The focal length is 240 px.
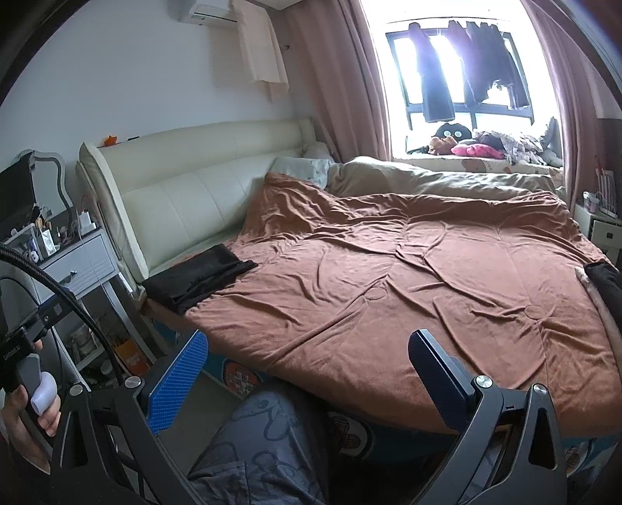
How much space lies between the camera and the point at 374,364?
29.4 centimetres

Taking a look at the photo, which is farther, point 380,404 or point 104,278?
point 104,278

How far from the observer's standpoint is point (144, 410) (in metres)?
0.064

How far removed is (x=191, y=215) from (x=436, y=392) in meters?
1.171

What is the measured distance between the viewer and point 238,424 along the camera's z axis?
0.259m

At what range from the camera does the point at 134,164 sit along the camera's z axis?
2.628 ft

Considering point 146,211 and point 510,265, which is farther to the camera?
point 146,211

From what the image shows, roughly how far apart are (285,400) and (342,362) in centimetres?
9.9

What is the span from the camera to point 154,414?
66mm

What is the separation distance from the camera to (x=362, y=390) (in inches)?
10.66

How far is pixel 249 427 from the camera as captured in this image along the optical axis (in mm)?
253

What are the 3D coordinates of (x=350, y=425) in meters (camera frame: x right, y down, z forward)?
(0.070, 0.264, 0.319)

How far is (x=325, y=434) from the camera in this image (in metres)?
0.284

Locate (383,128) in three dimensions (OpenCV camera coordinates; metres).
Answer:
(0.511, -0.898, 1.404)

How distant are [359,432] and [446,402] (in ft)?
1.057

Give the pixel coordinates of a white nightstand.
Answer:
(77, 261)

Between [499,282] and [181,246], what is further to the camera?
[181,246]

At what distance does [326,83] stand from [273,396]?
1.974 meters
